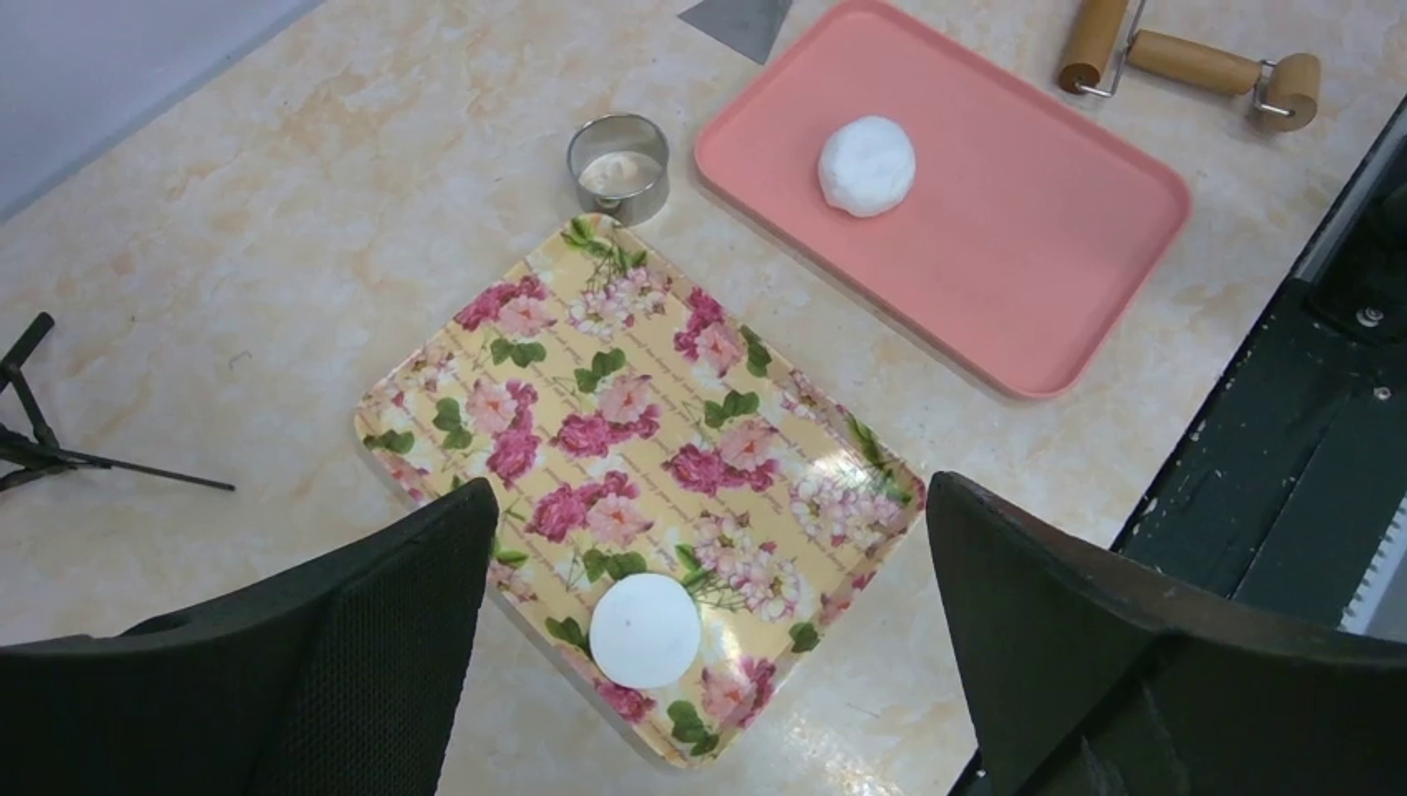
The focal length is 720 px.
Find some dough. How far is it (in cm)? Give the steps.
Location: (866, 169)
Opposite edges: (823, 189), (912, 145)
Size in pixels = sqrt((912 - 823)^2 + (189 - 145)^2) = 99 px
True size ≈ 6.7 cm
Depth = focal length * true size / size in pixels = 720 * 6.7 / 99 = 48.7 cm
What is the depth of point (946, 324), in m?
0.473
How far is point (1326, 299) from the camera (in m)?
0.473
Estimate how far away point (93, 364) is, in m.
0.459
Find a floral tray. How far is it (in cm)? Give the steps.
Location: (676, 465)
Opposite edges: (469, 303), (814, 648)
Size in pixels = sqrt((814 - 469)^2 + (648 - 303)^2) = 488 px
True size ≈ 29.9 cm
Depth = focal length * true size / size in pixels = 720 * 29.9 / 488 = 44.1 cm
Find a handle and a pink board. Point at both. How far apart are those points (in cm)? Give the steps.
Handle: at (1170, 57), depth ≈ 53.1 cm
Pink board: at (1009, 261), depth ≈ 49.0 cm
Difference in the image plane ≈ 21.3 cm
Depth difference = 53.1 - 49.0 = 4.1 cm
Total distance = sqrt(difference in the image plane^2 + depth difference^2) = sqrt(21.3^2 + 4.1^2) = 21.7 cm
